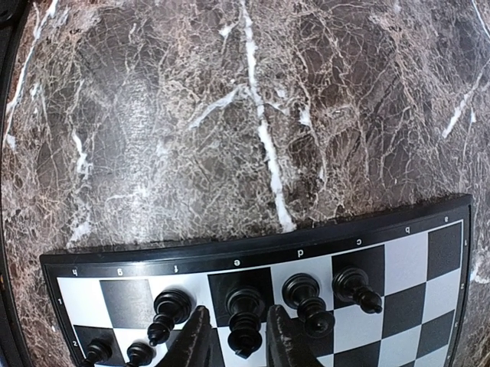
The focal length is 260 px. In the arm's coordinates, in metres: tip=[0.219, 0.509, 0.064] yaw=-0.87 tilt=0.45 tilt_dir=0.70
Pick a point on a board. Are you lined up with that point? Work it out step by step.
Board: pixel (412, 255)
Where the gripper would land: (238, 317)
Gap right in the image ≈ 0.098 m
Gap up in the image ≈ 0.011 m
Image right, in the arm's axes = (cos(yaw), sin(yaw)) = (cos(-0.87), sin(-0.87)) = (0.645, -0.764)
Image up, in the arm's axes = (-sin(yaw), cos(yaw)) = (0.764, 0.645)
Move = gap right × image right + gap up × image up = 0.098 × (0.645, -0.764) + 0.011 × (0.764, 0.645) = (0.072, -0.068) m
Target = tip + move = (0.219, 0.509) + (0.072, -0.068) = (0.291, 0.441) m
Distance to move = √(0.072² + (-0.068)²) = 0.099 m
Lined up (within 0.02 m)? 0.099 ≥ 0.02, so no
